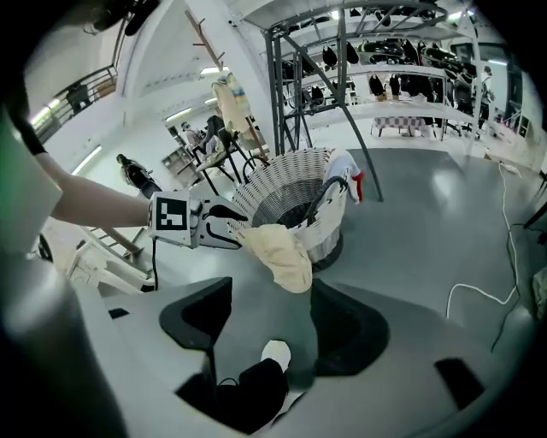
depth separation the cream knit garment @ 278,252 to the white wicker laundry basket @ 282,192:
38 centimeters.
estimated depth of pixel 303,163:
52 centimeters.
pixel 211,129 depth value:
113 centimeters.
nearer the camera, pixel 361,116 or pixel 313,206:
Pixel 313,206.
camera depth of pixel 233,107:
77 centimeters.
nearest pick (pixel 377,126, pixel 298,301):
Pixel 298,301.
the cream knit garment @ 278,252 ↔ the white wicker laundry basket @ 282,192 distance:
42 centimeters.
